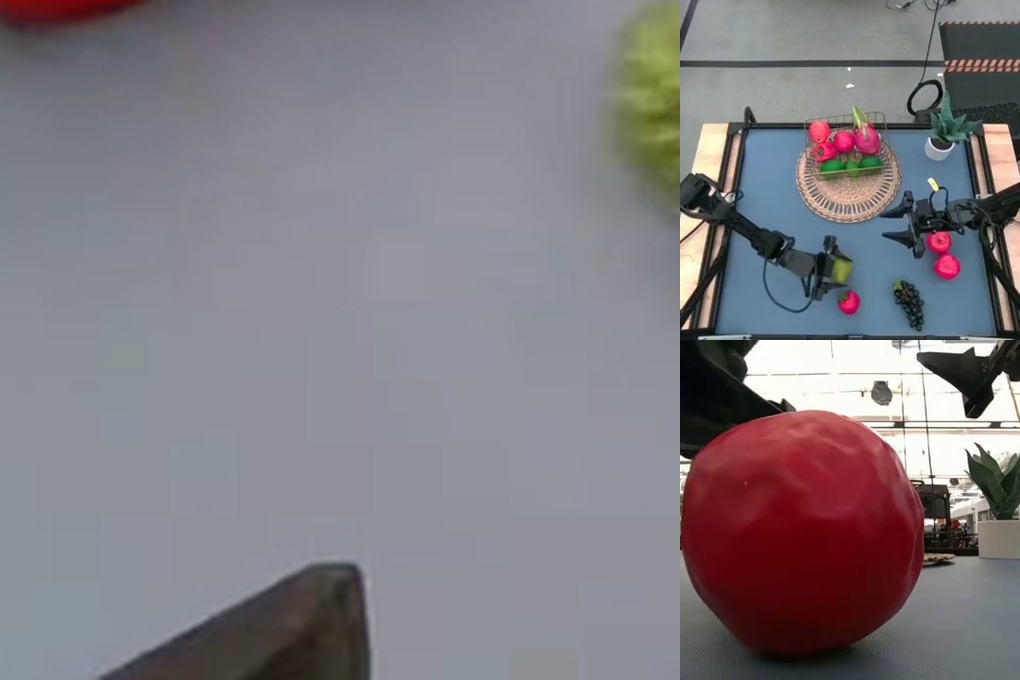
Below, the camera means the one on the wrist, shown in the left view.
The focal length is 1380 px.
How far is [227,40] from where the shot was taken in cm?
29.9

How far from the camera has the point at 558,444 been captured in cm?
20.2

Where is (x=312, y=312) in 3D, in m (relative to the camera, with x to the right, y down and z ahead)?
(-0.003, -0.004, 0.236)

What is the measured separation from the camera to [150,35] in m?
0.306

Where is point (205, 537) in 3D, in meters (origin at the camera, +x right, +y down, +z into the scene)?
(-0.018, 0.029, 0.207)

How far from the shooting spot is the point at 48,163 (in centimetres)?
28.2

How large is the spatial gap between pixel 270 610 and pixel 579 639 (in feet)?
0.286

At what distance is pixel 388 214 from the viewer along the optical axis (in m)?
0.249

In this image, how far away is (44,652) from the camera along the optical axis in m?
0.201

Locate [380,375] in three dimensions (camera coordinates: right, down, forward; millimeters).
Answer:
(7, 6, 221)

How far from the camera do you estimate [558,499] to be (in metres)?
0.195

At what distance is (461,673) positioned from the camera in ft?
0.587

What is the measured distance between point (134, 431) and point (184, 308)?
0.027 metres

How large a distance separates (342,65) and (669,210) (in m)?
0.082

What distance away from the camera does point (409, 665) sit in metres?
0.182
